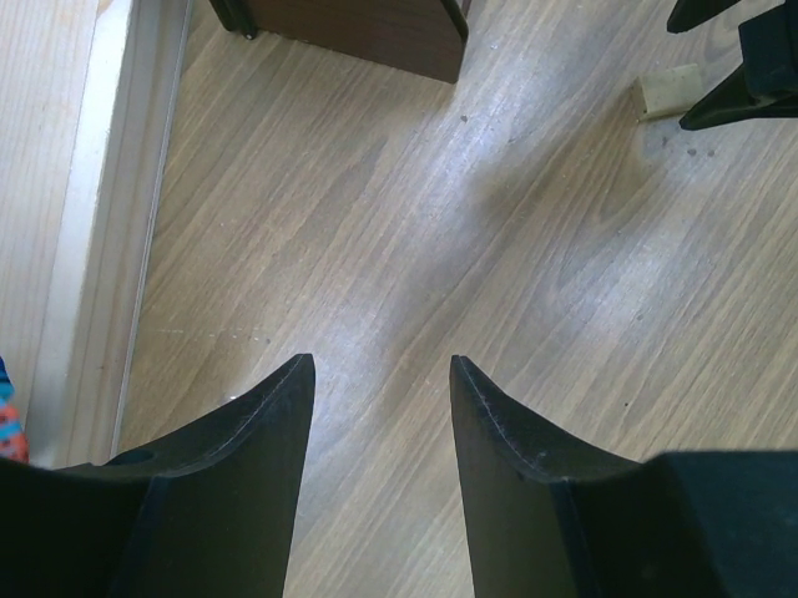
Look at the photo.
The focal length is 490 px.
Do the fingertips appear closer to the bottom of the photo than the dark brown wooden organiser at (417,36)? yes
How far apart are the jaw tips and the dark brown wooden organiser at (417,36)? 18.2 cm
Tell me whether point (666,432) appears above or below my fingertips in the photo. below
